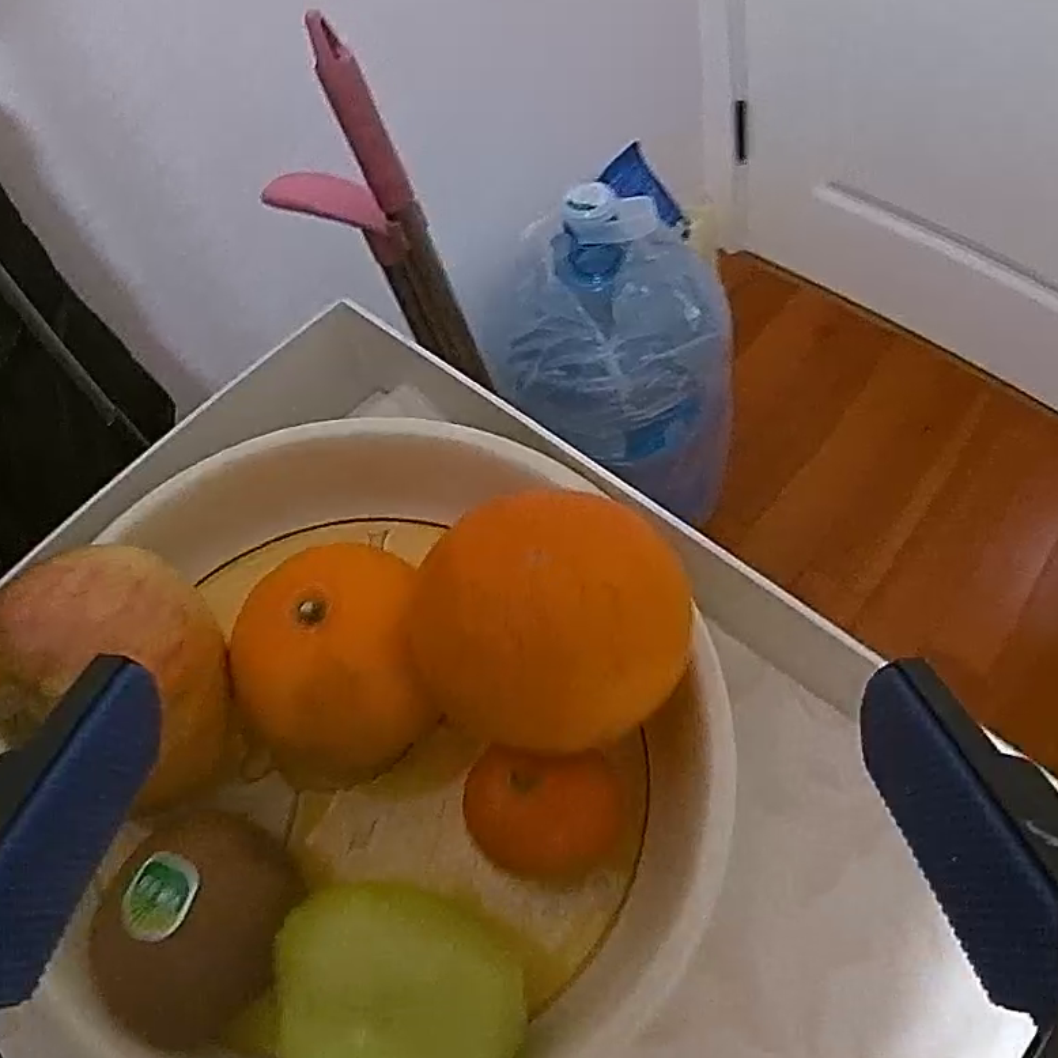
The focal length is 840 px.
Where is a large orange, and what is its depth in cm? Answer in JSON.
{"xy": [551, 609], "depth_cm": 15.7}
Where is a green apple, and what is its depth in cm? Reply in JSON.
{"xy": [400, 997], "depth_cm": 12.8}
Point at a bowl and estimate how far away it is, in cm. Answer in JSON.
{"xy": [362, 468], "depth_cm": 24.0}
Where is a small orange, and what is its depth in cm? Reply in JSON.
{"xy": [536, 812], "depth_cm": 16.4}
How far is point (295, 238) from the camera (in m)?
0.79
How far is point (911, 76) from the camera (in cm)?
88.4
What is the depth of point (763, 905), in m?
0.17
